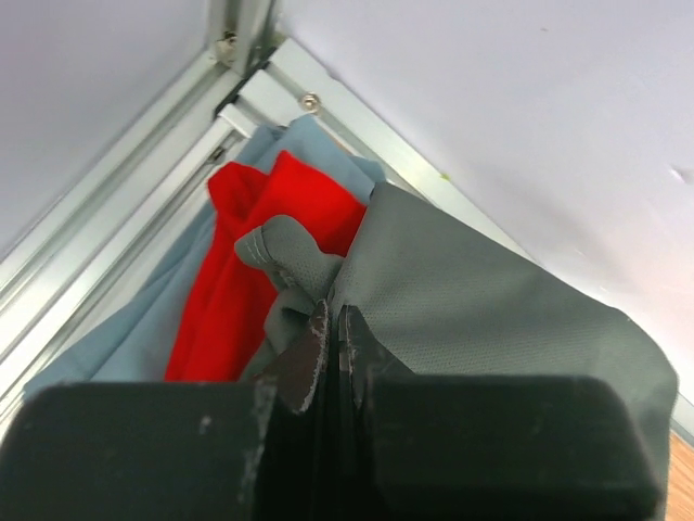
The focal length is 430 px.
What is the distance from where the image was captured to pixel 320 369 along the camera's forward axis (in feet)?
0.299

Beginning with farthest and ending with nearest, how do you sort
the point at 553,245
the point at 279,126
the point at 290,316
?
the point at 553,245
the point at 279,126
the point at 290,316

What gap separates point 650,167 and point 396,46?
0.444 ft

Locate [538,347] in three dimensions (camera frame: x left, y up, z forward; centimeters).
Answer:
(-8.0, -3.6, 17.8)

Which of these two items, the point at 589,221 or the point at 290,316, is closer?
the point at 290,316

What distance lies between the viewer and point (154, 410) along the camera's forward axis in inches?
1.28

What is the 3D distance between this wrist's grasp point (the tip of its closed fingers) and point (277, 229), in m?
0.042

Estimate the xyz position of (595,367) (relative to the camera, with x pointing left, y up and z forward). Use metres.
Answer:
(-0.108, -0.046, 0.184)

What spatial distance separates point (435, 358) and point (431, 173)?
0.531ft

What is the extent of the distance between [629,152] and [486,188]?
9.3cm

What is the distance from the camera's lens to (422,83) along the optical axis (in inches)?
9.15

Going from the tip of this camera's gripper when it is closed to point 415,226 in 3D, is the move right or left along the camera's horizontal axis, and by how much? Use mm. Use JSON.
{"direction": "right", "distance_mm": 33}

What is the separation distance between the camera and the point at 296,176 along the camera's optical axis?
0.185 metres

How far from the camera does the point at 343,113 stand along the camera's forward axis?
0.272m

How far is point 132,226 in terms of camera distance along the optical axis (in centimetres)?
22.2

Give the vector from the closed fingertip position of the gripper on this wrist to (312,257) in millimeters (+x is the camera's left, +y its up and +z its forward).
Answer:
(10, 20, 12)

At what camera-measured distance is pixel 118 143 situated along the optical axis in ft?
0.763

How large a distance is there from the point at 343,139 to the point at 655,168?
0.553ft

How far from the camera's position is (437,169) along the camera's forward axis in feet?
0.954

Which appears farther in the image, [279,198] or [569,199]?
[569,199]

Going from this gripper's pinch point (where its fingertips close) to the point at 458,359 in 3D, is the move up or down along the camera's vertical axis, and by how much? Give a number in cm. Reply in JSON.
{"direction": "down", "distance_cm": 1.9}

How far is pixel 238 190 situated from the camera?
186 millimetres

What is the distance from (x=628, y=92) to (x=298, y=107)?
17.2 cm

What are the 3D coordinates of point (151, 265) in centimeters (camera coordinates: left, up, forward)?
(10.3, -0.1, 22.1)

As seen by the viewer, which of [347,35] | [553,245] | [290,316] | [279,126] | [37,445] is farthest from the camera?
[553,245]

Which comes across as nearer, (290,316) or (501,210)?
(290,316)

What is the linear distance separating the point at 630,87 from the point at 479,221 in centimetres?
14.2
